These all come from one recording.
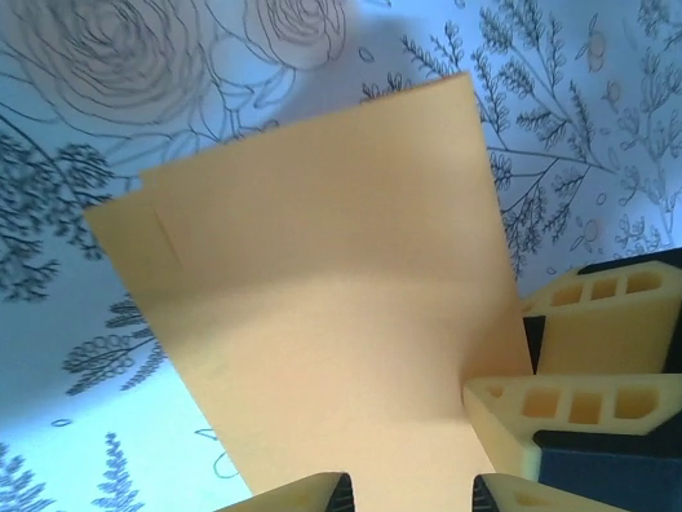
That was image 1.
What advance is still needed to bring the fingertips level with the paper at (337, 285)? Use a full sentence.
The paper at (337, 285) lies ahead of the gripper tips, along the gripper axis, by 0.057 m.
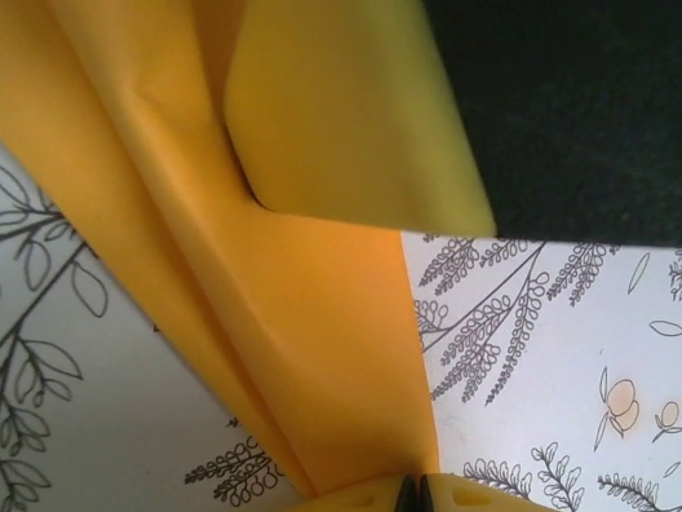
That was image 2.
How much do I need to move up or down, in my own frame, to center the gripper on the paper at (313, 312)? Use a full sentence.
In the wrist camera image, the vertical offset of the paper at (313, 312) from the gripper's pointing line is 0.037 m up.
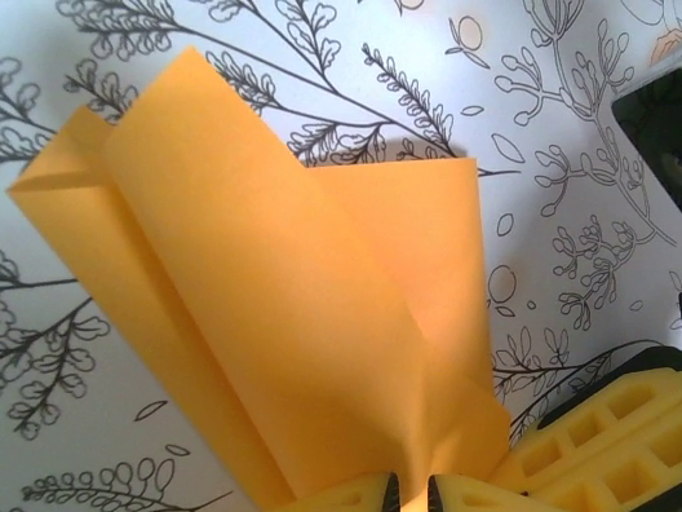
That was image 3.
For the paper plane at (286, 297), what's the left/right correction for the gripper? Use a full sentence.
To be in line with the paper plane at (286, 297), the fingertips should slide 0.020 m to the left.
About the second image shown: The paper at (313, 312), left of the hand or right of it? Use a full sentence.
In the photo, the paper at (313, 312) is found to the left of the gripper.
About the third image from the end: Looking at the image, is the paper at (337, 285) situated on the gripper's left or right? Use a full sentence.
To line up with the paper at (337, 285), the gripper must shift left.
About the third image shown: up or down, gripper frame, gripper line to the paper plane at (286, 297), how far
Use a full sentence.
According to the wrist camera, the paper plane at (286, 297) sits relative to the claw's center line at 0.040 m up.
